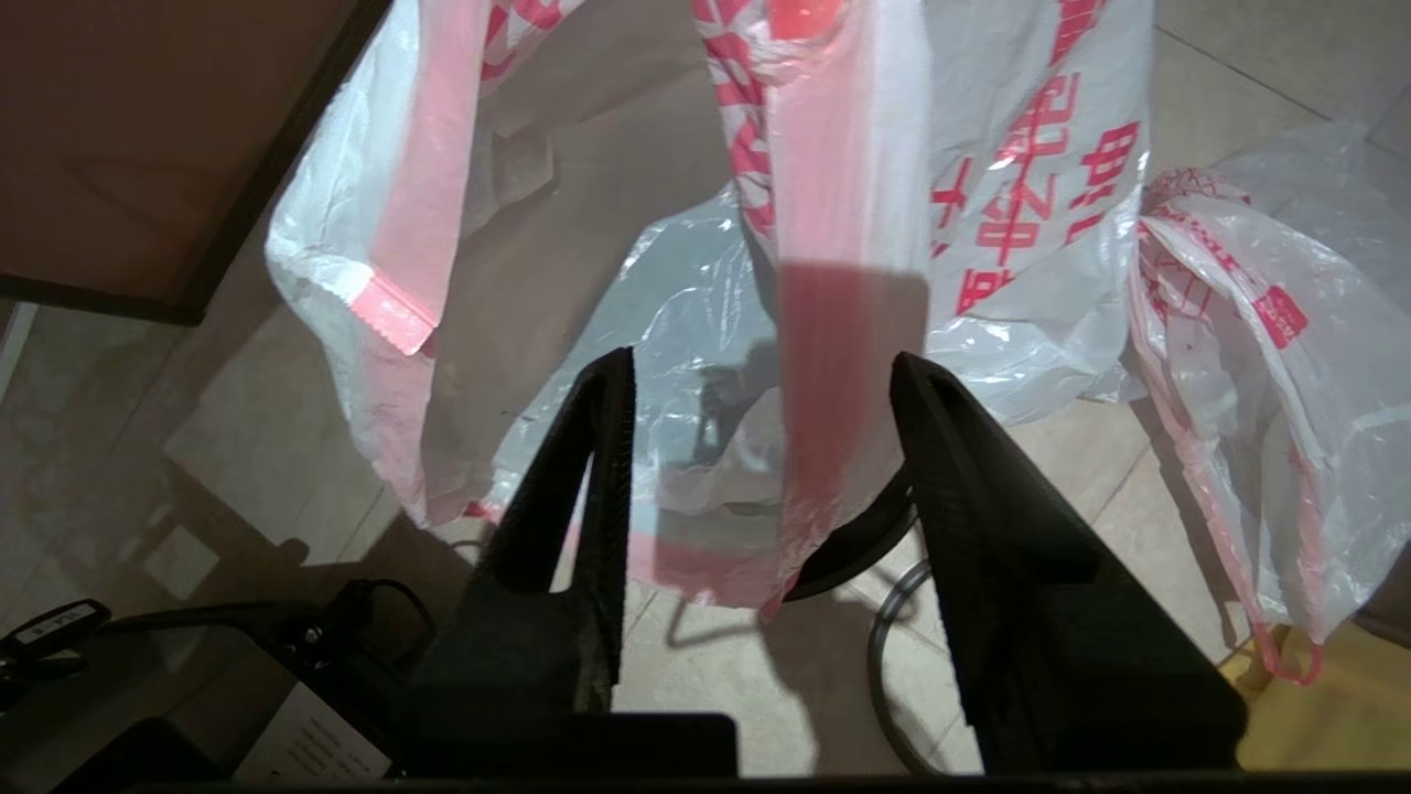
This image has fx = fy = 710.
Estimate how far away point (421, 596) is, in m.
0.75
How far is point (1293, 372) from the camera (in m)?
0.45
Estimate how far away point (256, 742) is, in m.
0.51
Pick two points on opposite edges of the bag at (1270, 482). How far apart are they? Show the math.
Actual span ≈ 43.1 cm
Edge pixels: (1270, 143), (1270, 669)
Apparent span = 669 - 143 = 526 px
